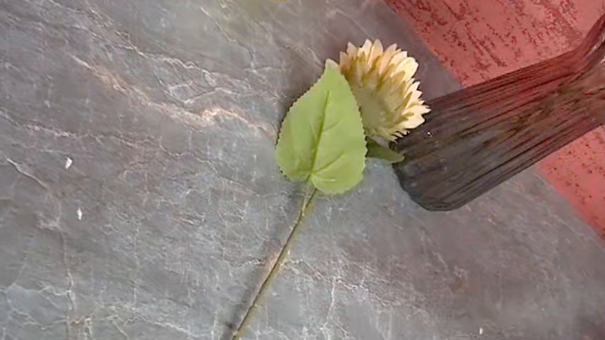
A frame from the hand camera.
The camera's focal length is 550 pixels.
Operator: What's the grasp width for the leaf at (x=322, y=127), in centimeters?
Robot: Somewhere near 6.4cm.
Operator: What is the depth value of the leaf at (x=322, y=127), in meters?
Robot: Looks like 0.430m.
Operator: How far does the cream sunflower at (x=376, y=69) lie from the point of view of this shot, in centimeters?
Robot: About 45.6cm.
